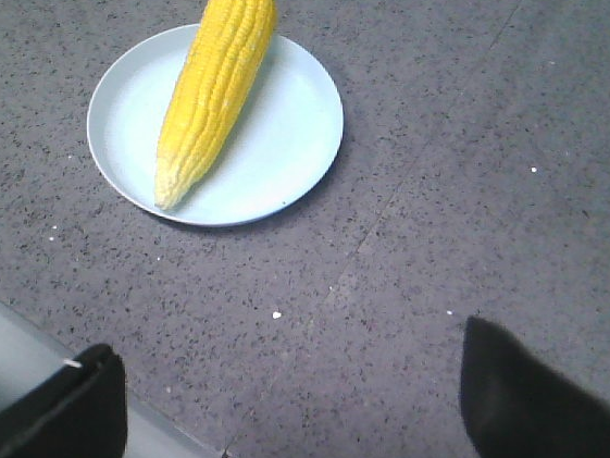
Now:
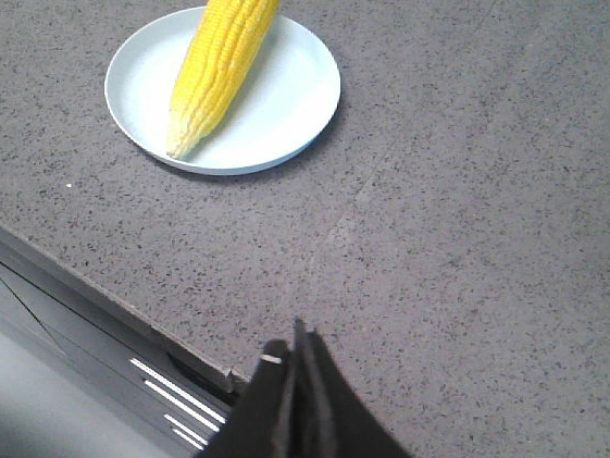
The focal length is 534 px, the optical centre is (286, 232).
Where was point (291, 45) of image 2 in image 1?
[290, 68]
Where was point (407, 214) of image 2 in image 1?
[413, 269]
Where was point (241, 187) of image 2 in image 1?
[236, 238]
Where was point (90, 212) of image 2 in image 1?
[75, 270]
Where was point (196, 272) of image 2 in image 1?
[188, 339]
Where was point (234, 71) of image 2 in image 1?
[226, 111]
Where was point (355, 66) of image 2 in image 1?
[359, 91]
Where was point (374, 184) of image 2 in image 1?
[378, 233]
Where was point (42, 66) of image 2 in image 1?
[21, 95]
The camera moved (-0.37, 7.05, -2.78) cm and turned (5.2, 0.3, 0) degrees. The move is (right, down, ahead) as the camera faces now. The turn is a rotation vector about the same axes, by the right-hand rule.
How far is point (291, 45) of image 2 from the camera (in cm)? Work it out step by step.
Match in image 1: (290, 68)
Lens distortion: small
With the camera's turn undone = (290, 68) rotated by (-5.2, -0.3, 0) degrees = (287, 120)
Shift in y = 120 - 45 = 75 px
Pixels from centre = 120 - 232 = -112 px
Depth = (focal length × move down - pixels from centre × move ahead) / shift = (534 × 7.05 - (-112) × (-2.78)) / 75 = (3764.7 - 311.36) / 75 = 3453.34 / 75 = 46.0 cm
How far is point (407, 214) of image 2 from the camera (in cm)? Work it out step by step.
Match in image 1: (413, 269)
Lens distortion: small
With the camera's turn undone = (413, 269) rotated by (-5.2, -0.3, 0) degrees = (411, 318)
Shift in y = 318 - 214 = 104 px
Pixels from centre = 318 - 232 = 86 px
Depth = (focal length × move down - pixels from centre × move ahead) / shift = (534 × 7.05 - 86 × (-2.78)) / 104 = (3764.7 - (-239.08)) / 104 = 4003.78 / 104 = 38.5 cm
